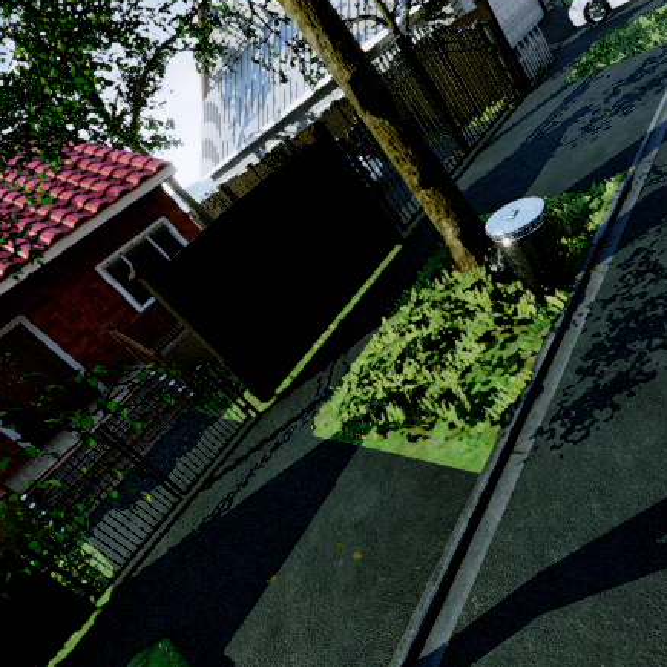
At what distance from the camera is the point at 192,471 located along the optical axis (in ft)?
22.8

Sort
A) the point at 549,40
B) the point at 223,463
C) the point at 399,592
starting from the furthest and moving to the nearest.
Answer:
the point at 549,40 > the point at 223,463 > the point at 399,592

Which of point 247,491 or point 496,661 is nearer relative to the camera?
point 496,661

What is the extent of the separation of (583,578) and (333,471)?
279cm

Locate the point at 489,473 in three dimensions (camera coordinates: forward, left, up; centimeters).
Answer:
(394, -128, -112)

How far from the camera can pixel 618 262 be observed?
485cm

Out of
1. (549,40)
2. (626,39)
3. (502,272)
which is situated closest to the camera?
(502,272)

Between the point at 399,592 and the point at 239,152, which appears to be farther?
the point at 239,152

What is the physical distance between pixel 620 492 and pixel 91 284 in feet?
36.7

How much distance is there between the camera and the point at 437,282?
6.83 meters

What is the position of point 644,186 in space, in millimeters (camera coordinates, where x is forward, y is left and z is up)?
(5577, -3877, 1830)

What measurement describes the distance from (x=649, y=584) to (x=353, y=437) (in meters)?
3.25

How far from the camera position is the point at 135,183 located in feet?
37.5

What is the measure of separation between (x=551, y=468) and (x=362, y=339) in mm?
3835

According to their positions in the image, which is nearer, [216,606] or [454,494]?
[454,494]

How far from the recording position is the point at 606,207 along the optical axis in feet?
18.9

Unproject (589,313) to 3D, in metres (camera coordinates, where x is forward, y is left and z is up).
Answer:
(4.59, -2.54, 0.20)

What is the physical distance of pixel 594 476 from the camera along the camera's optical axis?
3338 millimetres

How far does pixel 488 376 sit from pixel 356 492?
1.70 meters

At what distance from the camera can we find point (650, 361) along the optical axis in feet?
12.1

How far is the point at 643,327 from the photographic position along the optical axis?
13.1ft

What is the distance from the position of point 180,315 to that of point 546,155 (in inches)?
257

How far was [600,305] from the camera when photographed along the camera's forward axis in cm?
456
